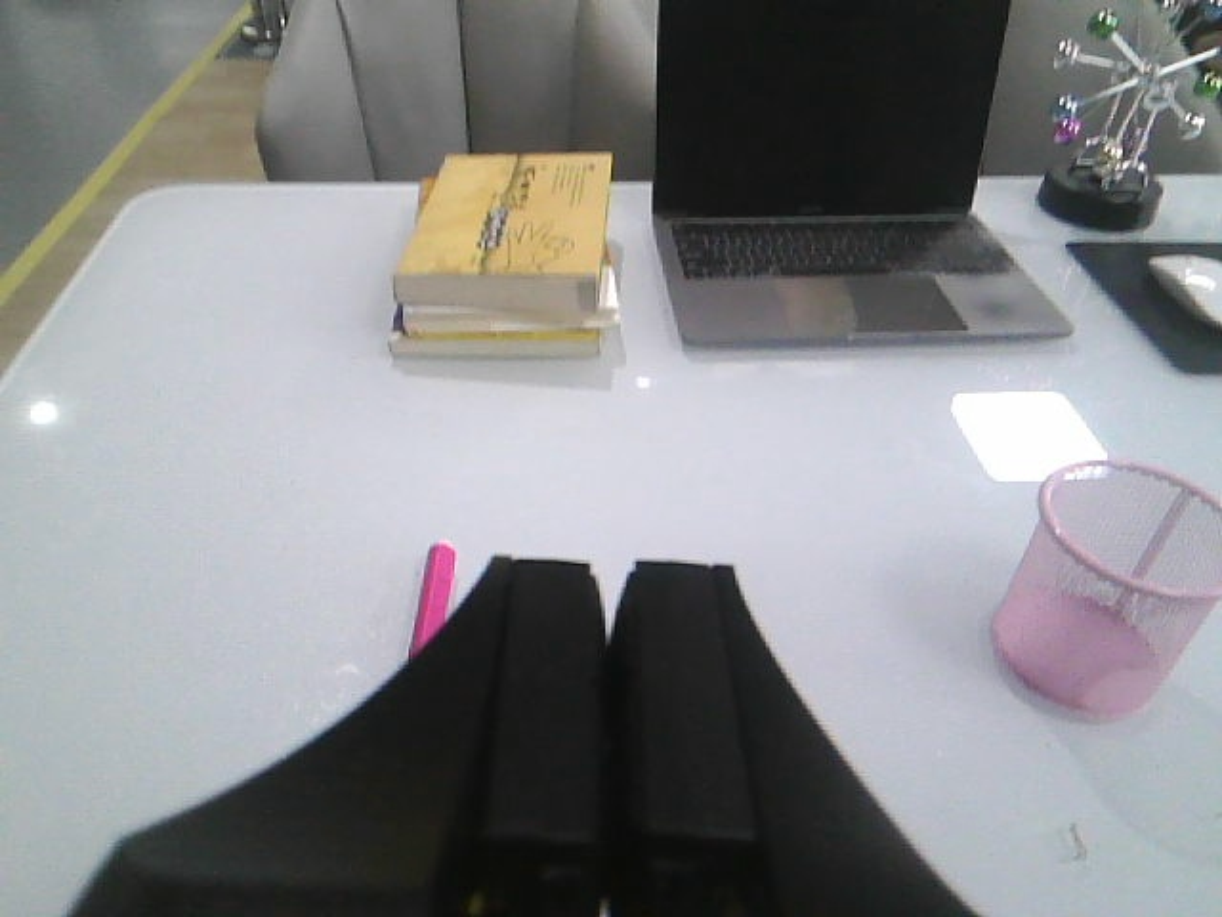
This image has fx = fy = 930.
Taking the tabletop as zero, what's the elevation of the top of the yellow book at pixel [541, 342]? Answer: 1.7 centimeters
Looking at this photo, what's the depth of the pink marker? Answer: 48.6 centimeters
